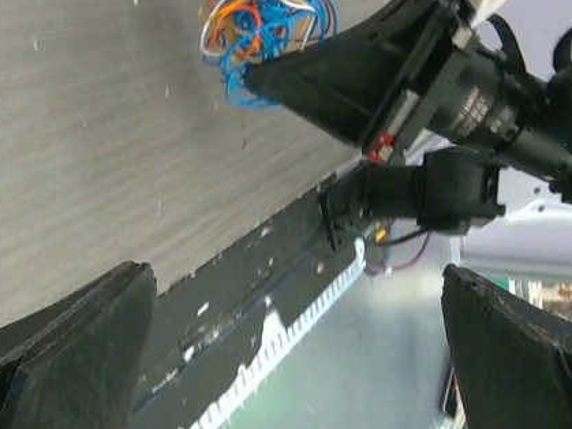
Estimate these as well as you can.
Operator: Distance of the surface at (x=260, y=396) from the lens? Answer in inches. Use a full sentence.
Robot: In this image, the depth of the surface at (x=260, y=396) is roughly 18.5 inches.
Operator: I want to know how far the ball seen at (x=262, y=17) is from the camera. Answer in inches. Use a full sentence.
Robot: The z-distance from the camera to the ball seen at (x=262, y=17) is 11.7 inches.
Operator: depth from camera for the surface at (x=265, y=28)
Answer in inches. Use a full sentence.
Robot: The surface at (x=265, y=28) is at a depth of 11.7 inches.
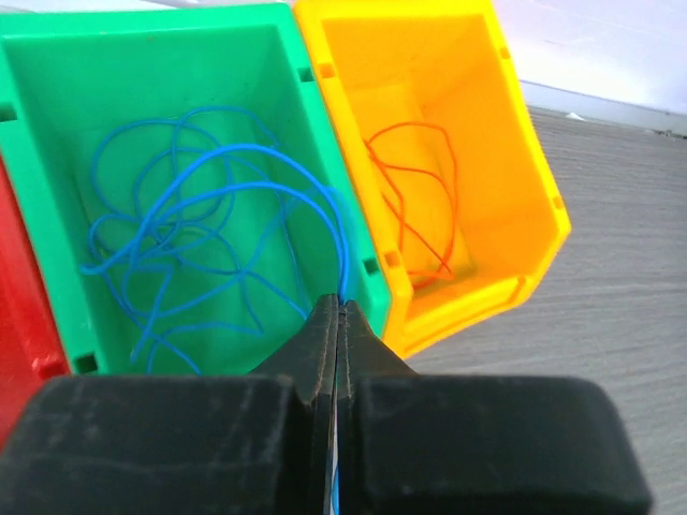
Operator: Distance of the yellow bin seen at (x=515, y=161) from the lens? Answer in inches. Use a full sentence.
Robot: In this image, the depth of the yellow bin seen at (x=515, y=161) is roughly 9.6 inches.
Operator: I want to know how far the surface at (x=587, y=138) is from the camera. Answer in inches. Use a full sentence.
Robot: The z-distance from the camera to the surface at (x=587, y=138) is 14.5 inches.
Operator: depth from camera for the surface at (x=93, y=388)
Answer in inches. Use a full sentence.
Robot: The surface at (x=93, y=388) is at a depth of 1.3 inches.
